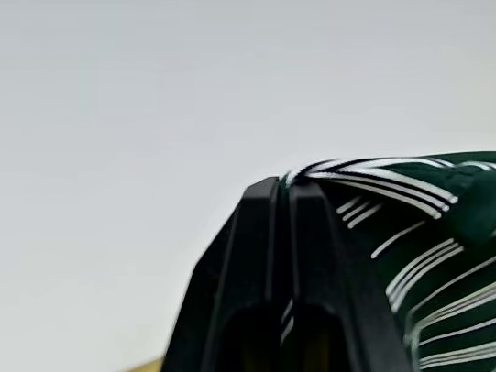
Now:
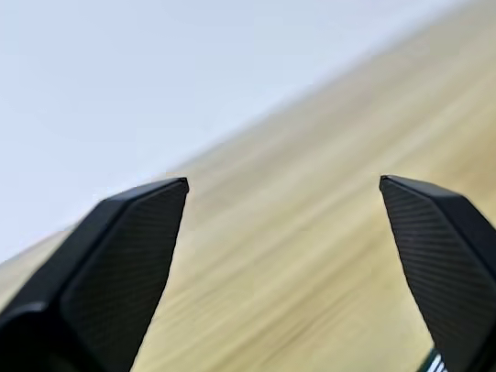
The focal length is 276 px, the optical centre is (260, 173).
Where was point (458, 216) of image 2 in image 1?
on the gripper
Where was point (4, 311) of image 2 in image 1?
on the gripper
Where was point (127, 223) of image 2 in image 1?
on the gripper
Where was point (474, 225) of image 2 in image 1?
on the gripper
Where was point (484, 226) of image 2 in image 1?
on the gripper
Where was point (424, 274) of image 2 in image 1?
on the gripper
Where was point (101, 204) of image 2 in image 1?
on the gripper
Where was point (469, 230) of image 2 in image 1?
on the gripper
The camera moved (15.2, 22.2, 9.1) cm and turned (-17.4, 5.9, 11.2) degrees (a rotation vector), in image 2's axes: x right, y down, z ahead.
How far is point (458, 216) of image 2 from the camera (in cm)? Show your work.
In image 1: it moves with the camera, so can't triangulate
Depth: about 6.3 cm
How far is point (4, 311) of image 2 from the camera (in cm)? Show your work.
In image 1: it moves with the camera, so can't triangulate
Depth: about 4.1 cm
